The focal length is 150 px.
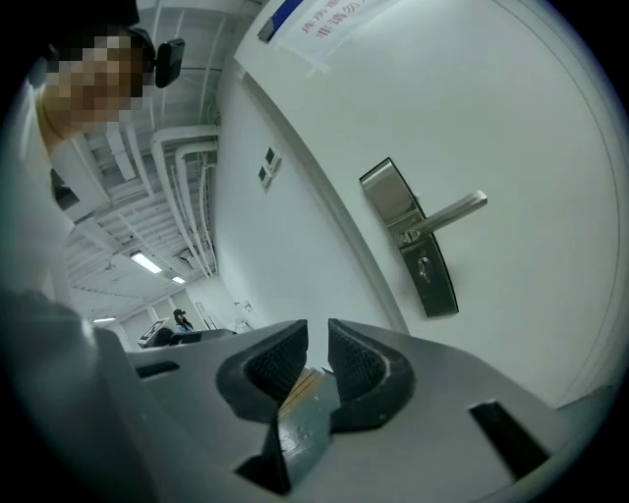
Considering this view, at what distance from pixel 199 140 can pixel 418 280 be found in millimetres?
1898

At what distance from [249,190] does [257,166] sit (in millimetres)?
248

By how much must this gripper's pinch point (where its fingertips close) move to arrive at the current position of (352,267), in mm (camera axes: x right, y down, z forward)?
(164, 29, 501)

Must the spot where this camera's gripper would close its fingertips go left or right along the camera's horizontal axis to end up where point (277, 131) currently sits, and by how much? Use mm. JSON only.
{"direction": "left", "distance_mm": 166}

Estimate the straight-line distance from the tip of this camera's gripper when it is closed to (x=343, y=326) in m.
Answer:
0.030

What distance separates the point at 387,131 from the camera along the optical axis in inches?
9.39

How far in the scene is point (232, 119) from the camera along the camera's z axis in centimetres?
82.6

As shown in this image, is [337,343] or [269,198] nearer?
[337,343]

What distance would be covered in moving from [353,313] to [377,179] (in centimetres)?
64.7

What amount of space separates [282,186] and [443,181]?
67.9 cm

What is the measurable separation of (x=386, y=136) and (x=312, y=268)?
26.93 inches

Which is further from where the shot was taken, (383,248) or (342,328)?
(383,248)

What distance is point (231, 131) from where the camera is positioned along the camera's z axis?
0.886 meters

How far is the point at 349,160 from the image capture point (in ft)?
1.038

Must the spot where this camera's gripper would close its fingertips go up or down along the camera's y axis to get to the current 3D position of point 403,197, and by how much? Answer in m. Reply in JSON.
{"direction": "up", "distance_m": 0.152}

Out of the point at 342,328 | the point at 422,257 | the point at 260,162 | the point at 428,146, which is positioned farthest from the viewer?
the point at 260,162

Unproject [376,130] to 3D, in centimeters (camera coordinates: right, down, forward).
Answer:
(13.0, -24.7, 25.1)

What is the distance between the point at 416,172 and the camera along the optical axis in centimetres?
23.5

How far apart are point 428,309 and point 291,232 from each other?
2.310 feet

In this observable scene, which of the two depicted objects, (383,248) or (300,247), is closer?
(383,248)

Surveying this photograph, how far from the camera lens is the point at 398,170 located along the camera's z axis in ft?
0.829

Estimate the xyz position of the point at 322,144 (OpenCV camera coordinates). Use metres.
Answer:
(0.021, -0.269, 0.343)

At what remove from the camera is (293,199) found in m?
0.704

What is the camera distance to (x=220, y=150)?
3.792ft

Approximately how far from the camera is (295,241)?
82.6 centimetres

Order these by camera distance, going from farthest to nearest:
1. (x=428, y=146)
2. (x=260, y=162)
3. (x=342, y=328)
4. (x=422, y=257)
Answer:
(x=260, y=162) > (x=422, y=257) > (x=428, y=146) > (x=342, y=328)

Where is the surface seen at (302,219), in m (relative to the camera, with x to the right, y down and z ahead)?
(-0.060, -0.139, 0.714)
